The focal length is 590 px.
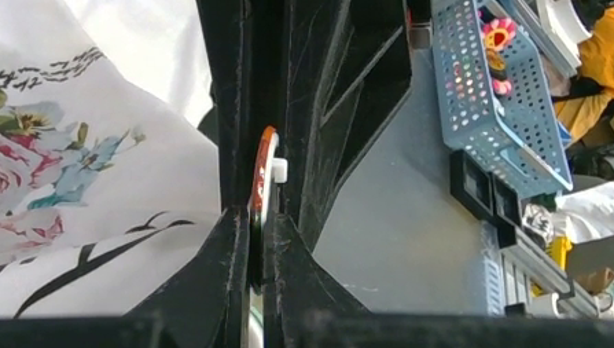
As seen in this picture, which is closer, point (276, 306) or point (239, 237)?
point (276, 306)

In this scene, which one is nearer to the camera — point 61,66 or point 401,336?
point 401,336

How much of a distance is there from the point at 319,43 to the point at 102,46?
12.94 inches

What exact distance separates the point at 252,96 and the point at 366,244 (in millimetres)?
453

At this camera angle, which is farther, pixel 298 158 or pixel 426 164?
pixel 426 164

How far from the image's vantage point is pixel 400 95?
198 mm

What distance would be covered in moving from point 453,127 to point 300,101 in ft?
2.219

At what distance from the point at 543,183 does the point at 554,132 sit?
11.2 centimetres

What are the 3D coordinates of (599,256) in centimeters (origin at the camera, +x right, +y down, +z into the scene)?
(66.0, 18.5, 140.1)

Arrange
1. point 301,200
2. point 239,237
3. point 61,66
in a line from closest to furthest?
1. point 239,237
2. point 301,200
3. point 61,66

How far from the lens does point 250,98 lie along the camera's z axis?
160 millimetres

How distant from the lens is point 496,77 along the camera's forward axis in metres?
0.986

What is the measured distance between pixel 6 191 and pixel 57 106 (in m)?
0.061

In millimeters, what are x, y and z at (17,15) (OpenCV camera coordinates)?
(-197, -107, 384)

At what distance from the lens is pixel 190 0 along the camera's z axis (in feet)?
1.736

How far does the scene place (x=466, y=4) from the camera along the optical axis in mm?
890

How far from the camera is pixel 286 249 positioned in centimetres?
11.0

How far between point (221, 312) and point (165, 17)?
458 millimetres

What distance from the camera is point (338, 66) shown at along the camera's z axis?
0.572 ft

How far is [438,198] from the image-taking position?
2.460 ft

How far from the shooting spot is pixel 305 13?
0.502 feet

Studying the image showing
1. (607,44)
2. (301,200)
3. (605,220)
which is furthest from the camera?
(607,44)

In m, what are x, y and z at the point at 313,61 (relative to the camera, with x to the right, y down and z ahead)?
(0.002, -0.029, 0.154)
